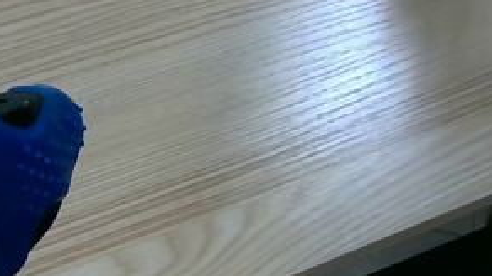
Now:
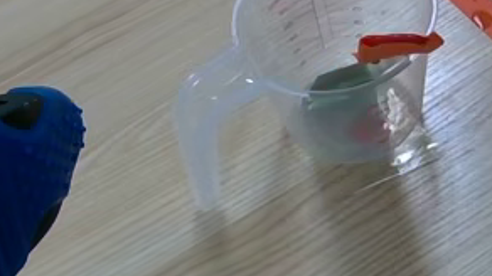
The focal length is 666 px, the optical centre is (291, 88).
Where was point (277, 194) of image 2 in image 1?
out of view
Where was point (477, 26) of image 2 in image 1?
out of view
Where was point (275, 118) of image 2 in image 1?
out of view
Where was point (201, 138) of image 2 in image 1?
out of view
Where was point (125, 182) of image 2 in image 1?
out of view
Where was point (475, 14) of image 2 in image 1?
out of view
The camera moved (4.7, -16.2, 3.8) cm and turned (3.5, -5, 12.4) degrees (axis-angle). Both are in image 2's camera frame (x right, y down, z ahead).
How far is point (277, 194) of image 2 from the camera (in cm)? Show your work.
Match in image 1: out of view, so can't triangulate
Estimated depth ≈ 34.5 cm
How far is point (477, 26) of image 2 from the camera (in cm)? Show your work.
Match in image 1: out of view, so can't triangulate
Estimated depth ≈ 38.3 cm
